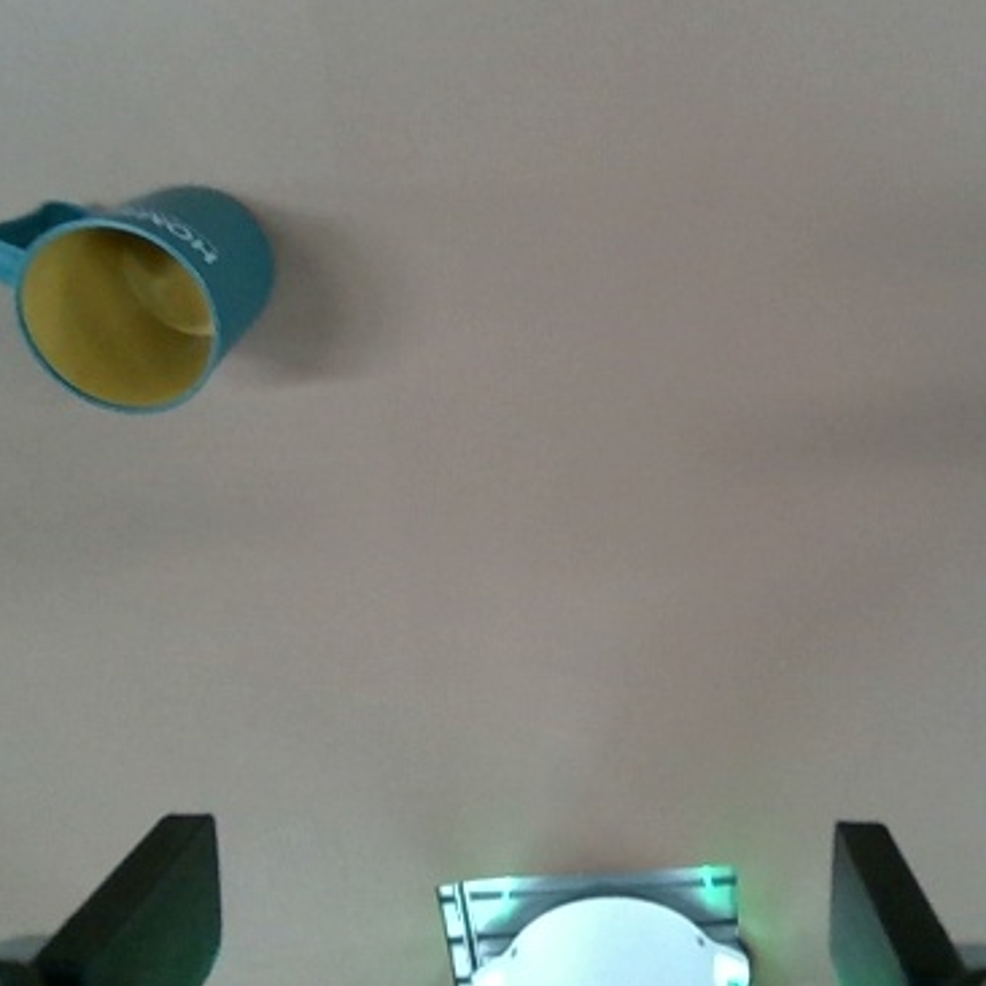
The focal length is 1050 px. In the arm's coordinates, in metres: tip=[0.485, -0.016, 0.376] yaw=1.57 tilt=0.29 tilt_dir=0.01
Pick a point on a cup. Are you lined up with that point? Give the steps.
Cup: at (141, 292)
Spot straight below the gripper: (570, 277)
Offset right in the picture ≈ -0.210 m
Offset up in the picture ≈ -0.003 m
Picture right, in the arm's axes = (cos(yaw), sin(yaw)) = (cos(1.57), sin(1.57)) = (0.001, 1.000)
Picture up, in the arm's axes = (-sin(yaw), cos(yaw)) = (-1.000, 0.001)
Move = offset right × picture right + offset up × picture up = -0.210 × (0.001, 1.000) + (-0.003) × (-1.000, 0.001) = (0.003, -0.210) m
Goal = tip + move = (0.485, -0.016) + (0.003, -0.210) = (0.488, -0.226) m
Distance to move = √(0.003² + (-0.210)²) = 0.210 m
Lined up (within 0.02 m)? 0.210 ≥ 0.02, so no
